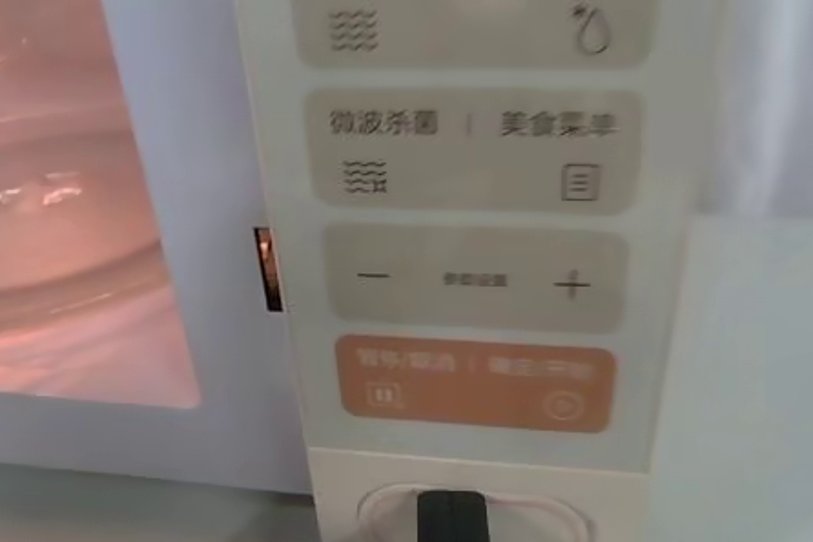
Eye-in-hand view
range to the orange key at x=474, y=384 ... 155 mm.
